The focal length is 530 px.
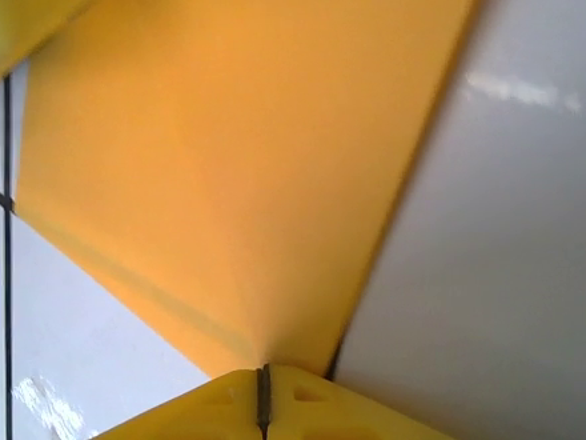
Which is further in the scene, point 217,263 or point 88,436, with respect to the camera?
point 88,436

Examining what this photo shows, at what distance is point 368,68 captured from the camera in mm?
75

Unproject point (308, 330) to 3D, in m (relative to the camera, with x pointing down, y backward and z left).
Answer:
(0.019, -0.090, -0.002)

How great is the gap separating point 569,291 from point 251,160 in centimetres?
5.0

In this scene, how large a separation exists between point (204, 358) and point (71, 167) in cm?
5.3

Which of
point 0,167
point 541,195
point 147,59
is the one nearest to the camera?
point 541,195

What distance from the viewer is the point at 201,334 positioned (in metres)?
0.105

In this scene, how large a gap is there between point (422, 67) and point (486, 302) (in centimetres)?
3.2

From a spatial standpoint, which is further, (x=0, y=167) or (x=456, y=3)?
(x=0, y=167)

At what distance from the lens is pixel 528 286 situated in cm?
6.9

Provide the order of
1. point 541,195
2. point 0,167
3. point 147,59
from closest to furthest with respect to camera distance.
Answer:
point 541,195 < point 147,59 < point 0,167

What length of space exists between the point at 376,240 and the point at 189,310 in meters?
0.045

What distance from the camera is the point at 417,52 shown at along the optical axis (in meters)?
0.070

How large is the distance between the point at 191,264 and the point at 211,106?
31 millimetres

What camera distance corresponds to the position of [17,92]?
124 millimetres

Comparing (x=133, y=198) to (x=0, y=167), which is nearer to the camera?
(x=133, y=198)

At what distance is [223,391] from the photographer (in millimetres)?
82

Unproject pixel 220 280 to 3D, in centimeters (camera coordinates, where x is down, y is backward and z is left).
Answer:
(1.1, -9.9, 1.4)

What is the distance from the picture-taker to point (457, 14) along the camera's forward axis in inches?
2.62

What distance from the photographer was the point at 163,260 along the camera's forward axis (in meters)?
0.107

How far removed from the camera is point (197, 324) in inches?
4.14

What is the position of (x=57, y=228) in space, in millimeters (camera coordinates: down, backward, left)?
(2, -126, 58)

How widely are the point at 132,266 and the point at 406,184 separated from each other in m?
0.065
